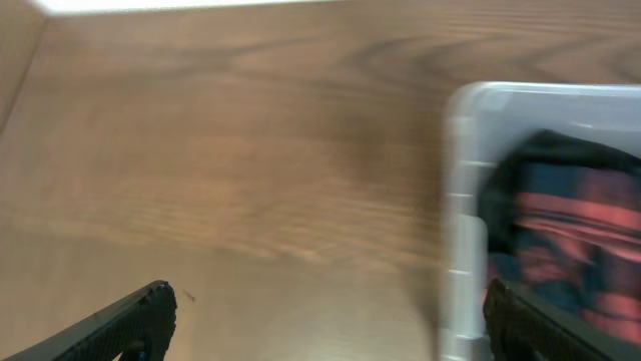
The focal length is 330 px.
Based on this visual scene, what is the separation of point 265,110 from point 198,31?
0.584ft

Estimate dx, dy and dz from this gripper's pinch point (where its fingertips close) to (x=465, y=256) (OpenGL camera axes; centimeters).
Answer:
(9.4, -1.5, -11.5)

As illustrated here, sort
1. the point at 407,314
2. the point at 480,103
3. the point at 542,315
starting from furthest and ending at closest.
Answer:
1. the point at 407,314
2. the point at 480,103
3. the point at 542,315

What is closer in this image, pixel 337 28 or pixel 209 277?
pixel 209 277

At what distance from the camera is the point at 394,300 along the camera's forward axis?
33.6 cm

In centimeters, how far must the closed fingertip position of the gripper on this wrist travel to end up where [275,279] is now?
28.1

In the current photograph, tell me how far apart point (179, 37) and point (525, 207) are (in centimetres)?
49.4

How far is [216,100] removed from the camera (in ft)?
1.441

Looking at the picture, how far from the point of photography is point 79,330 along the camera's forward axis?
0.213ft

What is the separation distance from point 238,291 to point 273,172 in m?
0.142

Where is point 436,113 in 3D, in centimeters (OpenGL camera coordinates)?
(13.5, 8.0, -38.3)

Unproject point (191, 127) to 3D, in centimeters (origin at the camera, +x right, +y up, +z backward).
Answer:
(-17.5, 7.2, -43.5)

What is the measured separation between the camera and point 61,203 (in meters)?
0.437

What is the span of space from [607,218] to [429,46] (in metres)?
0.276

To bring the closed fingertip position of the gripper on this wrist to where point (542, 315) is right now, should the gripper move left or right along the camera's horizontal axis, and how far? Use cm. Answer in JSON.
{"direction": "right", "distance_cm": 4.7}

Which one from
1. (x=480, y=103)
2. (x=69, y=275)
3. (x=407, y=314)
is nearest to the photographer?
(x=480, y=103)

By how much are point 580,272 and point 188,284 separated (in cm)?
37.3

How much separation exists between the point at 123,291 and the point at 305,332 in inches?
8.98

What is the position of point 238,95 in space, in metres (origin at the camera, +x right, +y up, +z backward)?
(-0.112, 0.115, -0.435)

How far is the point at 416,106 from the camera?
0.389 m

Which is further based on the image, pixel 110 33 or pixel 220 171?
pixel 110 33

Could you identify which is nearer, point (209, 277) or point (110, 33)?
point (209, 277)

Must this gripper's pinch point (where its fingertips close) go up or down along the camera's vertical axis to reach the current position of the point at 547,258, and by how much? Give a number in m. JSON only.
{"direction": "down", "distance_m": 0.024}

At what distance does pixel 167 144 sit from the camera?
43.4 cm

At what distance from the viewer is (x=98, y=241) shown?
412 mm

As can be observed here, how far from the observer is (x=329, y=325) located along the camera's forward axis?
339mm

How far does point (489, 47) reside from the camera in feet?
1.293
